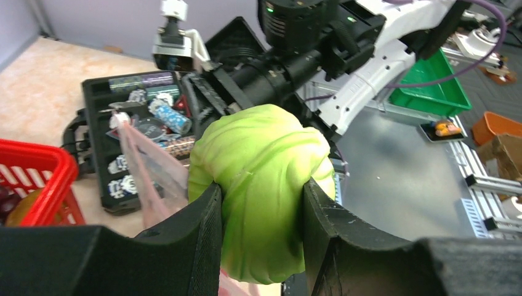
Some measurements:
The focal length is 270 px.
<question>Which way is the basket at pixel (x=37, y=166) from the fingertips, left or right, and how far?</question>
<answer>0.256 m left</answer>
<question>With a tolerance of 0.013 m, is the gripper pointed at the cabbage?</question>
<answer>no</answer>
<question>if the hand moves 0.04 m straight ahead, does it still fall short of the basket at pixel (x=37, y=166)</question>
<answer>yes</answer>
